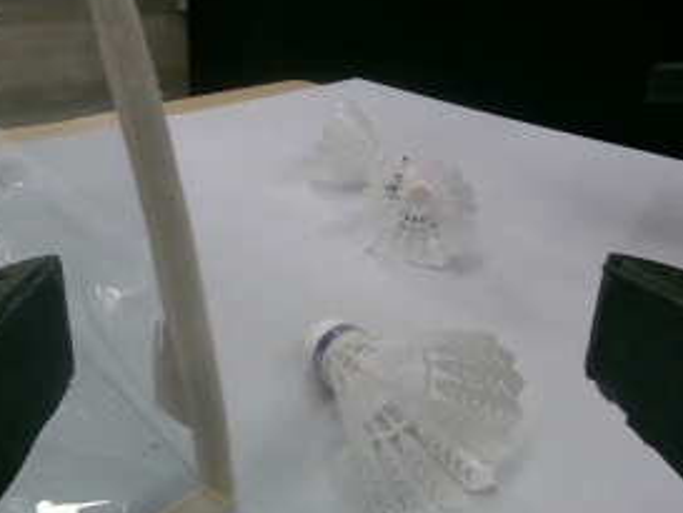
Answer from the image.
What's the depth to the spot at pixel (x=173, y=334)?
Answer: Around 0.137 meters.
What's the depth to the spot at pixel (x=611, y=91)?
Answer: Around 0.789 meters.
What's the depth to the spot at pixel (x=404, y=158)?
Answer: Around 0.386 meters.
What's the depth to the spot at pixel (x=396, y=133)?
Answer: Around 0.529 meters.
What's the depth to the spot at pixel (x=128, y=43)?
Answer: Around 0.104 meters.
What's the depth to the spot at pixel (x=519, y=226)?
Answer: Around 0.379 meters.
